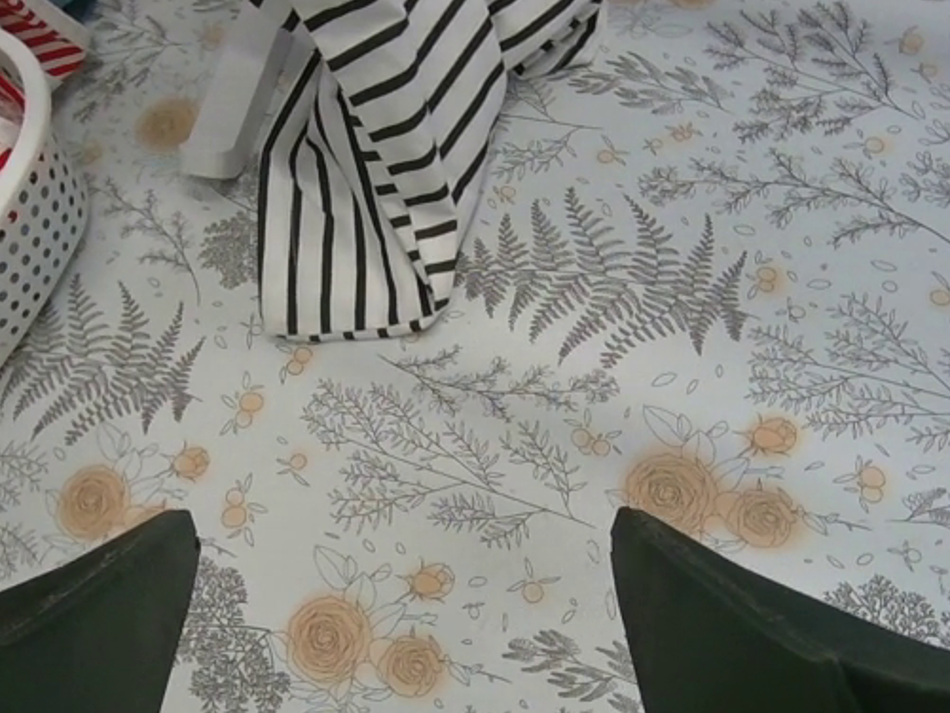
What's the left-right separation from the fingertips to the striped cloth near <378, 148>, in millimeters? -> 14mm to the left
Distance the end effector must still advance to draw even with the striped cloth near <378, 148>, in millimeters? -> 231mm
